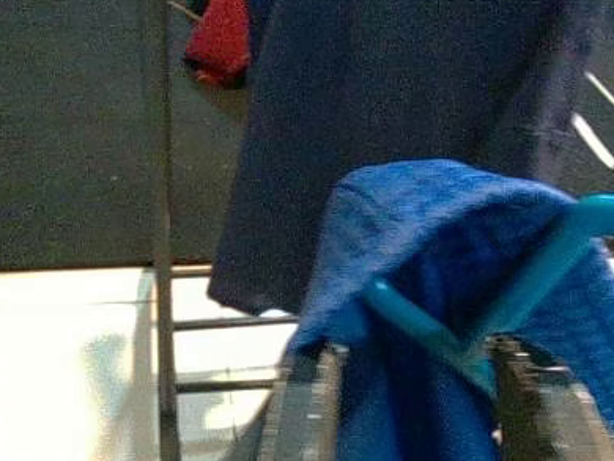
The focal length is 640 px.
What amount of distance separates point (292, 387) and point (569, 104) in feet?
1.499

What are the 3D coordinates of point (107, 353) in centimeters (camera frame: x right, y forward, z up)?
(-30.3, 100.0, -18.9)

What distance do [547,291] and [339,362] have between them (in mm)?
43

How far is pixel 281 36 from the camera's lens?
54.9 centimetres

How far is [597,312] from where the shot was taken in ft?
0.393

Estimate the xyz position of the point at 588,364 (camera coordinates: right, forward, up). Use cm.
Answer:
(5.8, 12.7, -2.8)

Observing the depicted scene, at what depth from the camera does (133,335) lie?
1.030 meters

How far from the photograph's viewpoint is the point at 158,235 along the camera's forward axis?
23.61 inches

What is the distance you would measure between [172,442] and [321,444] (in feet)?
2.461

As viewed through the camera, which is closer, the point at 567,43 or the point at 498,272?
the point at 498,272

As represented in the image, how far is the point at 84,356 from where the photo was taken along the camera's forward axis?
0.989 meters

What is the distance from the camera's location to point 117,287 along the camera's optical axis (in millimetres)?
1103

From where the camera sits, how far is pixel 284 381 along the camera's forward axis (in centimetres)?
8.8

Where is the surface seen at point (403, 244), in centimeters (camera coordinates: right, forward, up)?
(1.6, 10.2, -0.2)

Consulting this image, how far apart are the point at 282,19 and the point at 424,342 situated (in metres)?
0.461

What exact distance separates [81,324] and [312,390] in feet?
3.348

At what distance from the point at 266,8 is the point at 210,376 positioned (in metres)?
0.593

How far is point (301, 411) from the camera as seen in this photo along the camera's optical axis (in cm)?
8.0

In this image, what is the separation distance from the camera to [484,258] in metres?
0.119
